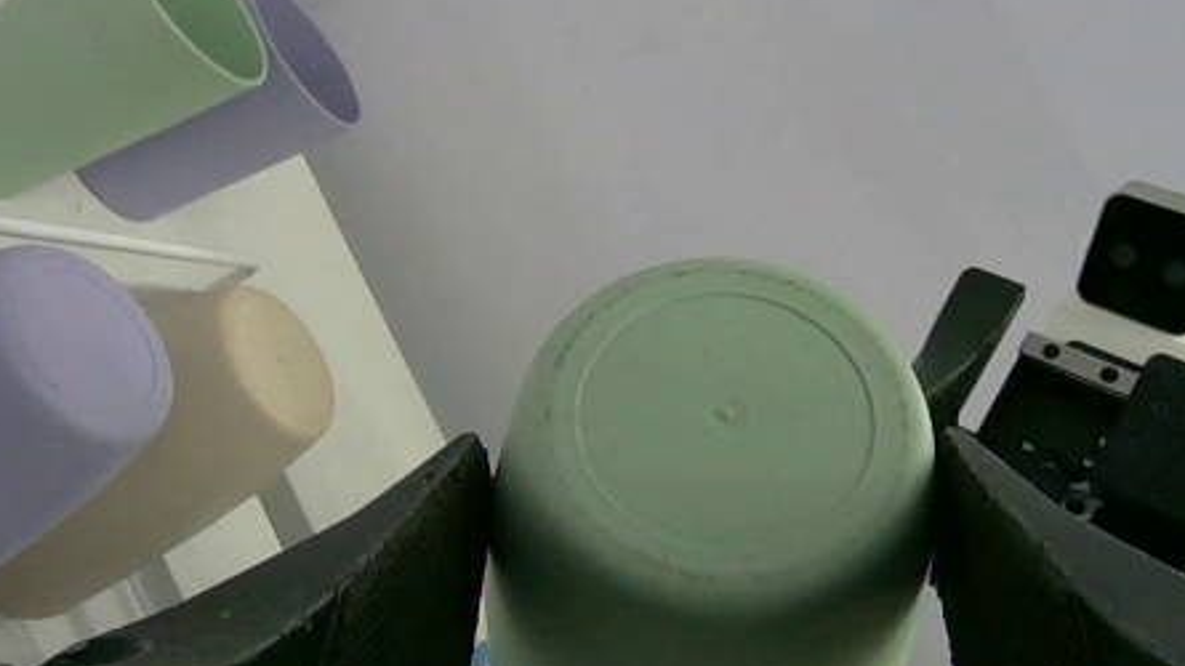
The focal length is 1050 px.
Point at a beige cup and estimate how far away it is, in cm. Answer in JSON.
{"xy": [256, 398], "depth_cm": 29.5}
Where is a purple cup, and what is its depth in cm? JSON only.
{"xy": [272, 121], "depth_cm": 51.9}
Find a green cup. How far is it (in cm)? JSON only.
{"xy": [126, 38], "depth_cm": 41.3}
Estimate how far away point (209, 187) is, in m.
0.55
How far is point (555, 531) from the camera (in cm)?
12.3
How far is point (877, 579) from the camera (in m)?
0.12
